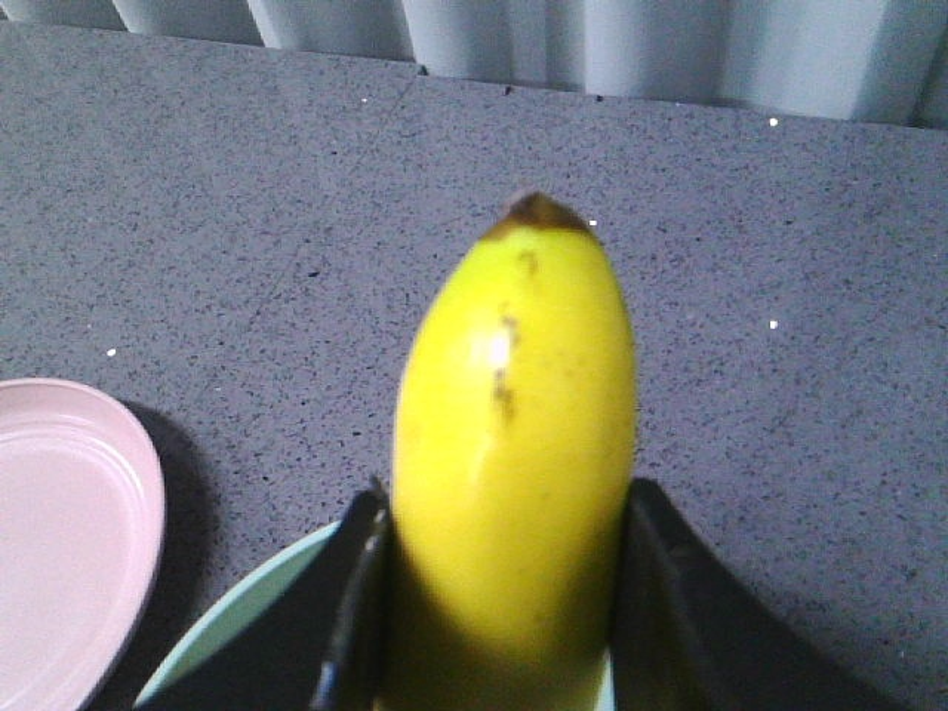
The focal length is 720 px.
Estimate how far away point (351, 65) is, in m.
0.552
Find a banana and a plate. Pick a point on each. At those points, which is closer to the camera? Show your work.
Banana: pixel (511, 474), depth ~ 8.7 cm
Plate: pixel (80, 470), depth ~ 35.4 cm
Comparison: 8.7 < 35.4
Closer: banana
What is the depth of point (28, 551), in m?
0.335
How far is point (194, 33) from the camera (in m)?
0.618
